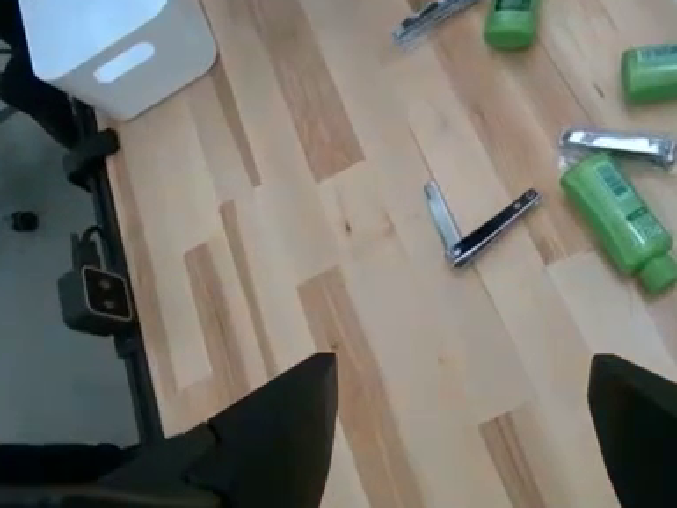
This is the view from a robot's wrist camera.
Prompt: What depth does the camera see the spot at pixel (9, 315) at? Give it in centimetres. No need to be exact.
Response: about 174 cm

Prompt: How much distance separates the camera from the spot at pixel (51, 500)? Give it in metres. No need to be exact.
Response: about 0.04 m

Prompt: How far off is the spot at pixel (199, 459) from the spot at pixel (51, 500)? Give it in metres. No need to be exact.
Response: about 0.03 m

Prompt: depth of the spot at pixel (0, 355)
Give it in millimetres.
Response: about 1699 mm

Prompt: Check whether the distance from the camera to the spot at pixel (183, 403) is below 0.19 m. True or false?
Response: false

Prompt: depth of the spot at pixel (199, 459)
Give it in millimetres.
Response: about 67 mm

